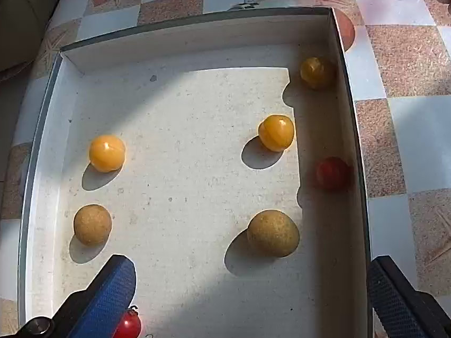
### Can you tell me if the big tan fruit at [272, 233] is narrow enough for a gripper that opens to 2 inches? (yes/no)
yes

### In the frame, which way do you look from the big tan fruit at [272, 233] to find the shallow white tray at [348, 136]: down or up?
up

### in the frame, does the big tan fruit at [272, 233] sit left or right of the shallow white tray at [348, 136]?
left

